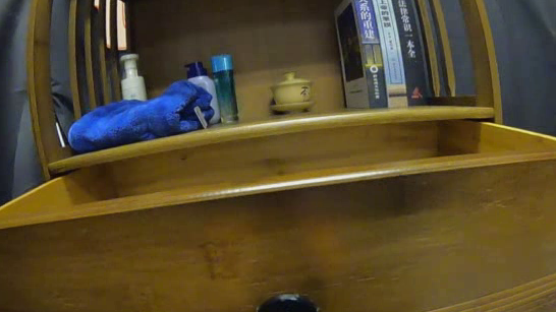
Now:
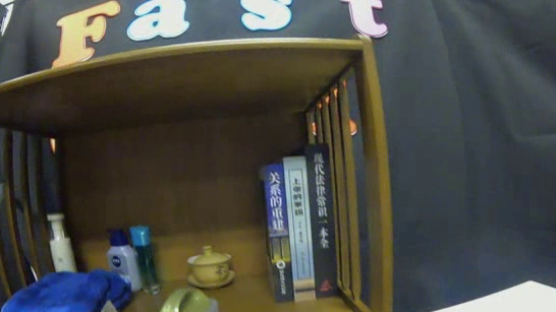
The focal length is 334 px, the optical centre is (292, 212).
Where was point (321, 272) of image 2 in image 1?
[411, 80]
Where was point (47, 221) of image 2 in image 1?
[120, 61]
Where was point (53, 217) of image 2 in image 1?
[127, 57]
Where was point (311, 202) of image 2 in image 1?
[397, 19]
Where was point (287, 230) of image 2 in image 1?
[378, 38]
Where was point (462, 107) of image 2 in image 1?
[501, 4]
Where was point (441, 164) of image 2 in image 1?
hidden
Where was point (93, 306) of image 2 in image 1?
[186, 101]
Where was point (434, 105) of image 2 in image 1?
hidden
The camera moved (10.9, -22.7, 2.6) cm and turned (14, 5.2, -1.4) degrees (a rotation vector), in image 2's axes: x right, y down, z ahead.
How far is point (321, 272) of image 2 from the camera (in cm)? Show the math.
In image 1: (411, 80)
Lens distortion: too large to triangulate
Estimated depth: about 53.6 cm
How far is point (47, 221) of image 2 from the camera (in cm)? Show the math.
In image 1: (120, 61)
Lens distortion: too large to triangulate
Estimated depth: about 52.9 cm
